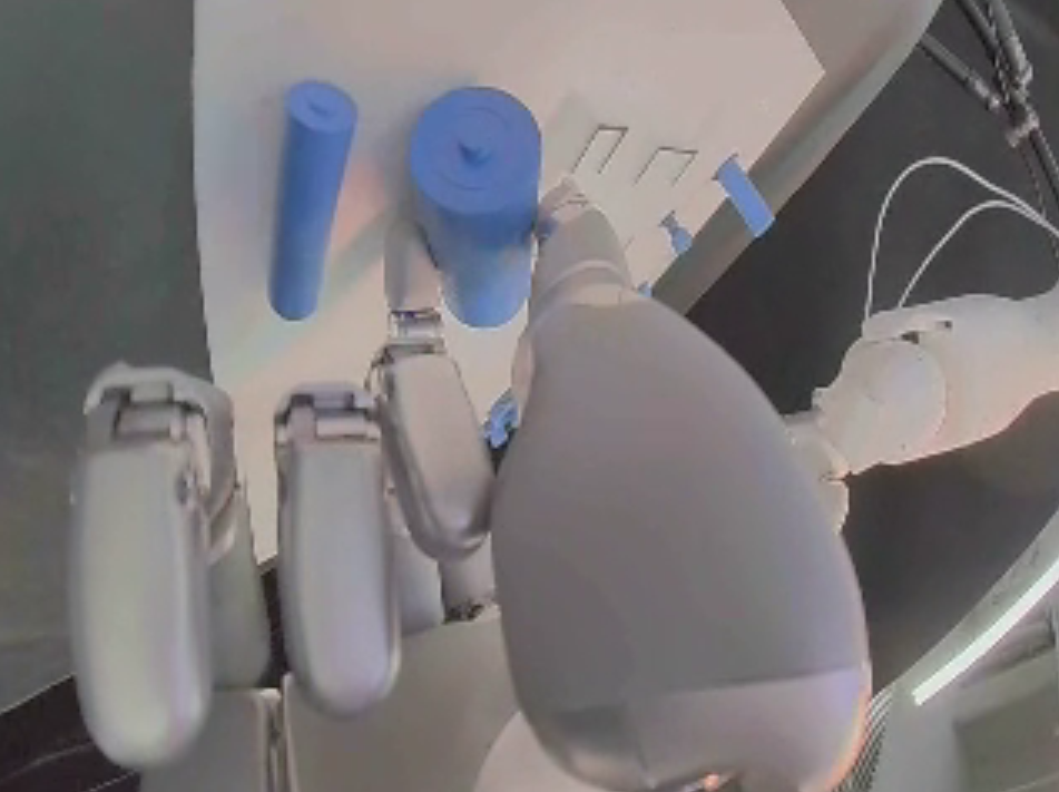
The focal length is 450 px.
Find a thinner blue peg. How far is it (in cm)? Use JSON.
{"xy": [312, 195], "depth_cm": 8.4}
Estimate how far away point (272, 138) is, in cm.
8.4
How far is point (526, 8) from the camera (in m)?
0.100
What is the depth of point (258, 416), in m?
0.158
